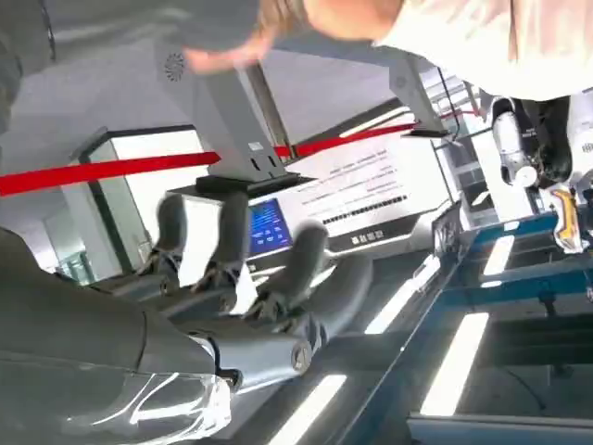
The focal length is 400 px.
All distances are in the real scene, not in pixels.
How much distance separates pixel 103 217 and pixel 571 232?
10.994ft

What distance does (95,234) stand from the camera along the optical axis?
355.6cm

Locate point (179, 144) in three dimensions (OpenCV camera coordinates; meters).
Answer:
(-1.094, -0.728, 3.665)

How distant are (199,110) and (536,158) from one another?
1.315 meters

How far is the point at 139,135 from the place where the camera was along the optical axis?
3.373 meters

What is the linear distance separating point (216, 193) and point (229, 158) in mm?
126

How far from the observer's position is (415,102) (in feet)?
10.549

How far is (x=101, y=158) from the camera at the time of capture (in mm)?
3267

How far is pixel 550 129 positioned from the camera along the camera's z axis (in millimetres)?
1617

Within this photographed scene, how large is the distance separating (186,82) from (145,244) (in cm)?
215.8

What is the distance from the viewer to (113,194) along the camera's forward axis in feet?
10.734

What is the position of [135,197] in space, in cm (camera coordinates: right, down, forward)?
(-129.2, -19.7, 313.3)

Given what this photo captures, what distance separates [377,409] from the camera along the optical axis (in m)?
2.622

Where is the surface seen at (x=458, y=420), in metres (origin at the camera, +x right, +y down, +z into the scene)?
(0.889, 1.096, 2.252)

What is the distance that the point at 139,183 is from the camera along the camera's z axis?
125.24 inches

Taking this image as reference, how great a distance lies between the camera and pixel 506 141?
1615mm

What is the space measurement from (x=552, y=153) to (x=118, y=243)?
3.180 metres
